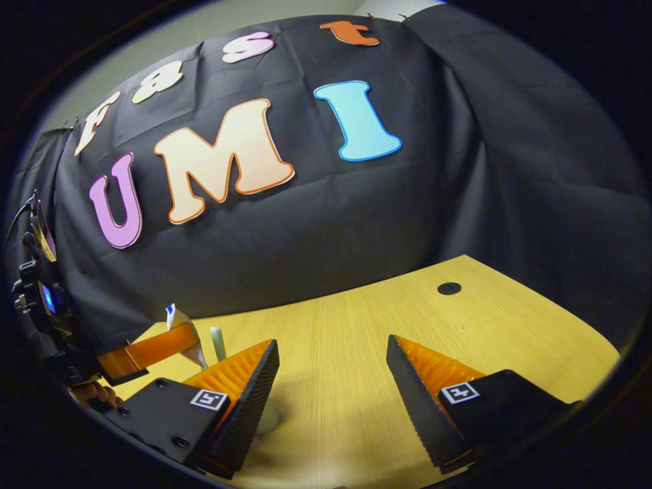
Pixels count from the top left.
please estimate depth for the point at column 265, row 121
I need it in centimetres. Round it. Leave out the unit.
46
please estimate depth for the point at column 375, row 163
I need it in centimetres. Round it. Leave out the unit.
49
distance from the point at column 490, row 275 to the point at column 375, row 163 in centimetres? Round it. Leave out the unit.
40
need distance the point at column 360, row 179 to the point at column 197, row 116
I need it in centimetres. Round it. Leave out the unit.
51
